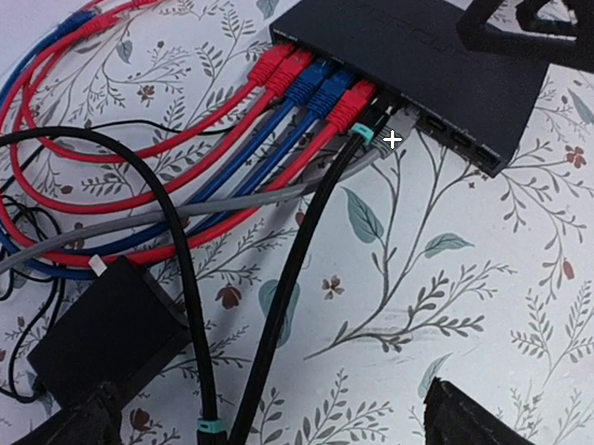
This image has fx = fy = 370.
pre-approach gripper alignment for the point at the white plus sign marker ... Right 6.1 centimetres, up 4.8 centimetres.
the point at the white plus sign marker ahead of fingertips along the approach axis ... 11.6 centimetres.
